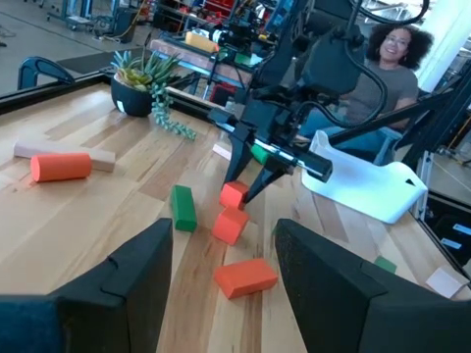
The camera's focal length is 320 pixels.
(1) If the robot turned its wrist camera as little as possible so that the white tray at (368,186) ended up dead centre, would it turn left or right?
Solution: right
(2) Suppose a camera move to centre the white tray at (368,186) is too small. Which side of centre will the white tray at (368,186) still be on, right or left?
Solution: right
